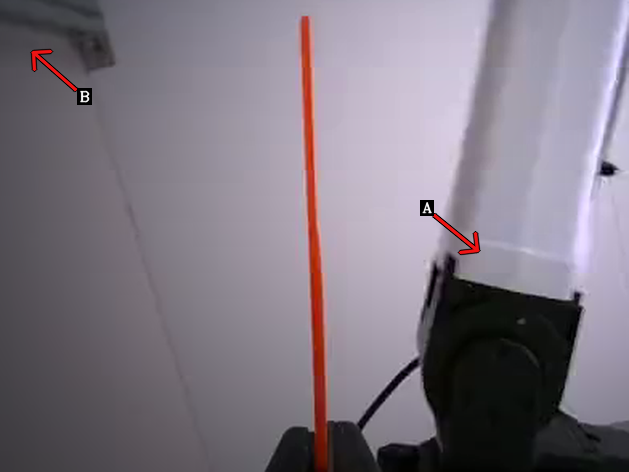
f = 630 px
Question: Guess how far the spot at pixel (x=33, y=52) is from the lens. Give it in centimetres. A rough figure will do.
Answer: 66

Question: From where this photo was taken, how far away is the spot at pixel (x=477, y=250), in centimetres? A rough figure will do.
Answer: 25

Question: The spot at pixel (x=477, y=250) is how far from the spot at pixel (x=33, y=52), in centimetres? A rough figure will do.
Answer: 59

